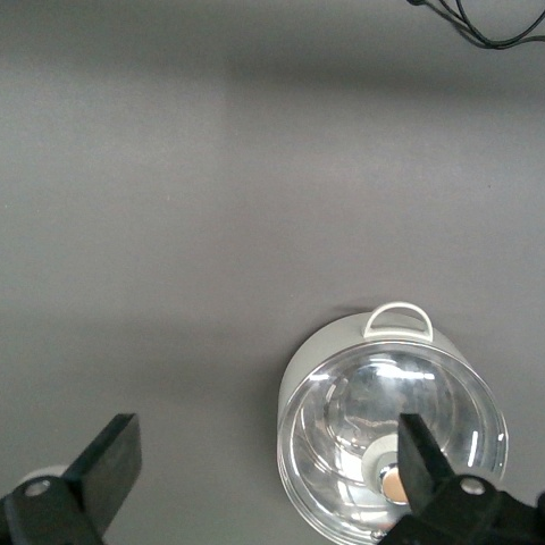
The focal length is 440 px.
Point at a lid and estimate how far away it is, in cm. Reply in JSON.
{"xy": [337, 426], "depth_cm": 57.1}
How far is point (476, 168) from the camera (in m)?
0.544
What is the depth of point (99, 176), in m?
0.553
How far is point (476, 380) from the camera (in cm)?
45.1
